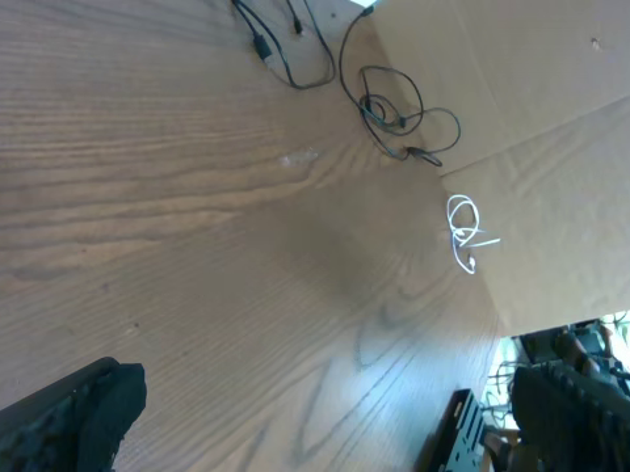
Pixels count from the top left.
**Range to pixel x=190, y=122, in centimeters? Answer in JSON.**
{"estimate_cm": 42.0}

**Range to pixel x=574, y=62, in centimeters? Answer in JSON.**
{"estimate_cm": 76.6}

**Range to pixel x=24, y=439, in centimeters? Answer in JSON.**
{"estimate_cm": 6.5}

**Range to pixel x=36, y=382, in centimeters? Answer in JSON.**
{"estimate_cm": 25.5}

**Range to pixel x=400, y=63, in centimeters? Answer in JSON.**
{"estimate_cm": 92.4}

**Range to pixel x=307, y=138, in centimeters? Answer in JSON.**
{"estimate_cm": 57.6}

